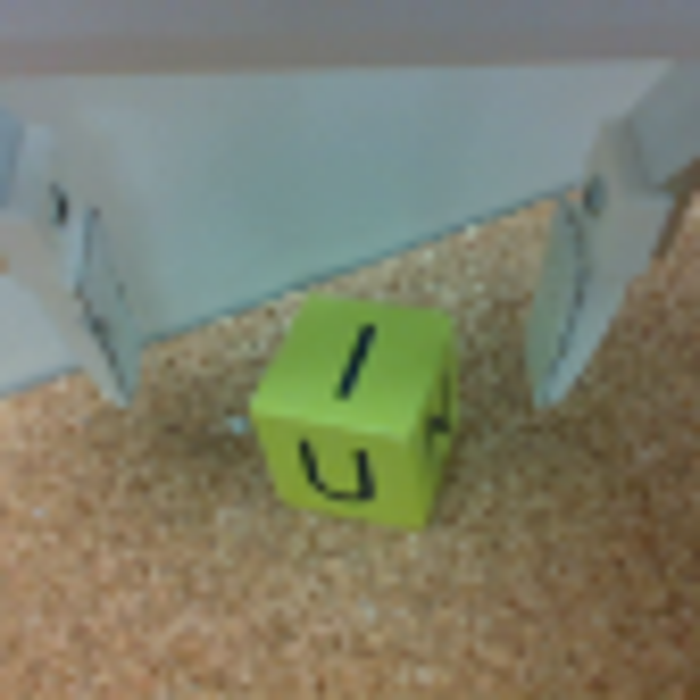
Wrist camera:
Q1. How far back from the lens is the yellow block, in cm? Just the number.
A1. 15.9

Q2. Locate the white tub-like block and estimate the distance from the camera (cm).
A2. White tub-like block not found

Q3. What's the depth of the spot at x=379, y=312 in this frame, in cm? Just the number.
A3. 17.8

